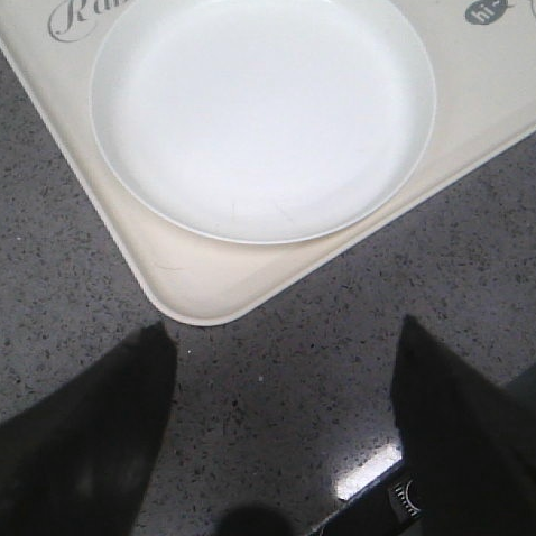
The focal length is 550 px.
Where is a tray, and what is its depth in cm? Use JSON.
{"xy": [516, 62], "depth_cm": 32.9}
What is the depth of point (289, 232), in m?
0.282
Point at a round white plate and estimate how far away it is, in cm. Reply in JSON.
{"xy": [265, 120], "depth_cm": 31.0}
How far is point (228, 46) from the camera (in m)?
0.329
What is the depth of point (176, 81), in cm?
31.8
